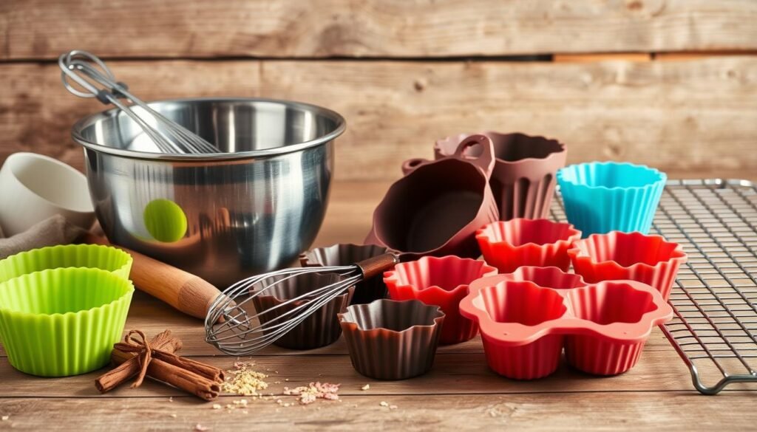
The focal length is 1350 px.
**Question:** Range to the red silicone muffin pan at x=563, y=323?
**Answer:** Around 86.8 cm.

**Question:** Range to the spot at pixel x=663, y=46?
**Answer:** Around 137.0 cm.

**Question:** Range to the spot at pixel x=477, y=74?
**Answer:** Around 137.2 cm.

**Question:** Range to the stainless steel mixing bowl?
**Answer:** Around 98.0 cm.

**Question:** Range to the wooden rolling pin?
**Answer:** Around 99.1 cm.

**Question:** Range to the spot at pixel x=422, y=303?
**Answer:** Around 91.3 cm.

**Question:** Where along the depth axis is the spot at pixel x=636, y=204, counting from the camera?
**Answer:** Around 109.4 cm.

